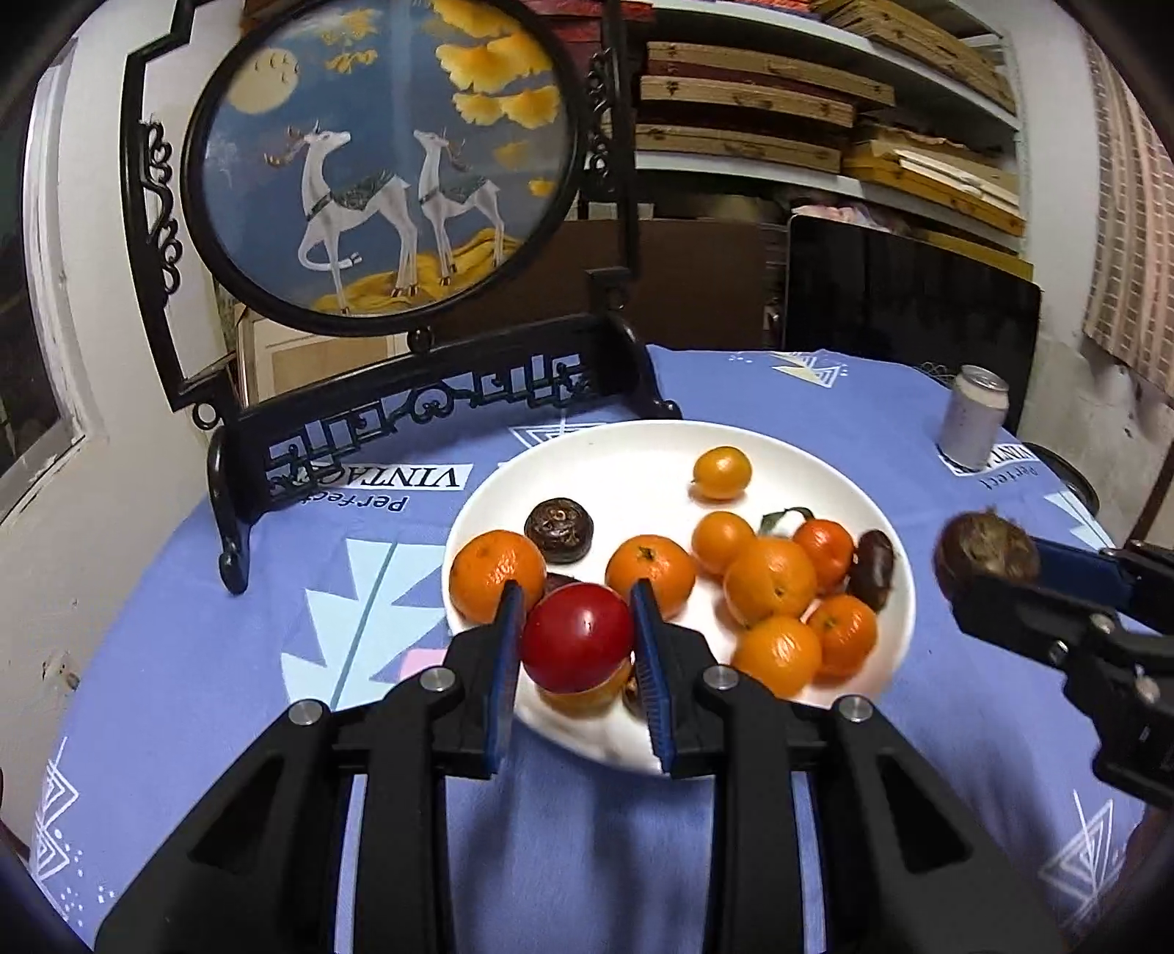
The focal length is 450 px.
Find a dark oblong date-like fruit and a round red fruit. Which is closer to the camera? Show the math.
Dark oblong date-like fruit: pixel (870, 577), depth ~ 18.0 cm
Round red fruit: pixel (577, 637), depth ~ 11.0 cm
Depths: 11.0 < 18.0
Closer: round red fruit
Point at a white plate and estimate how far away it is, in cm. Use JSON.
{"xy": [629, 472], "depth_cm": 31.7}
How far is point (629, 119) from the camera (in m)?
0.295
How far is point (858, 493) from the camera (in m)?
0.251
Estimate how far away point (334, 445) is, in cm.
31.7
